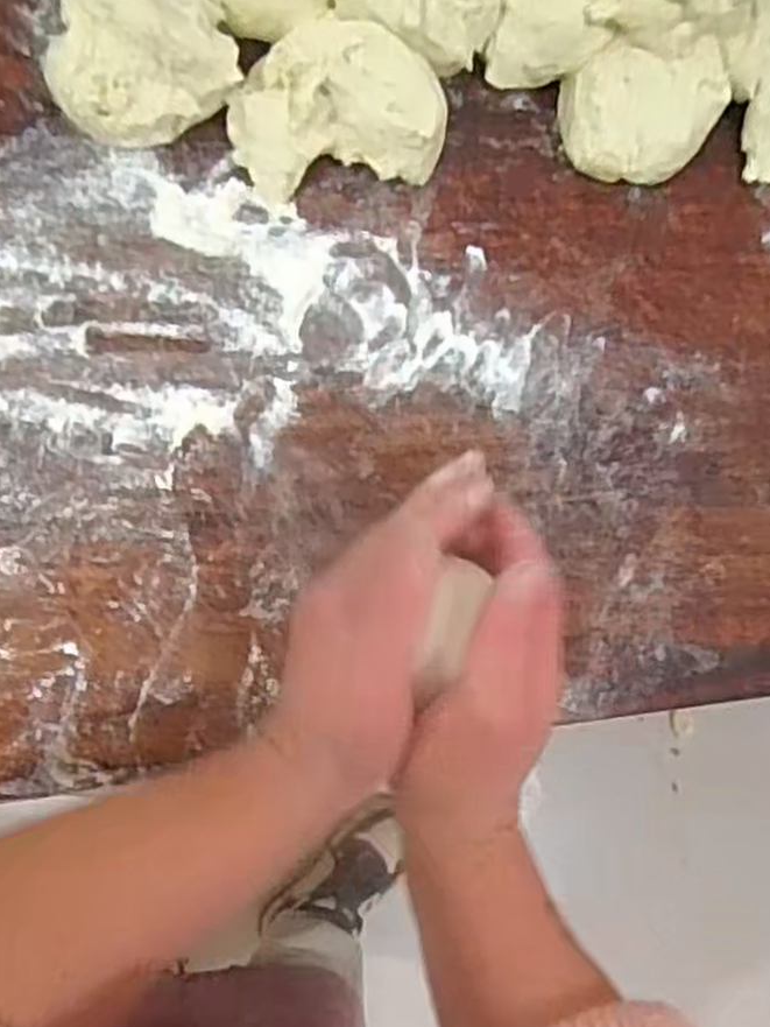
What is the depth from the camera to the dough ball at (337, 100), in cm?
40.1
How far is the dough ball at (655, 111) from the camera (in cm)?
42.6
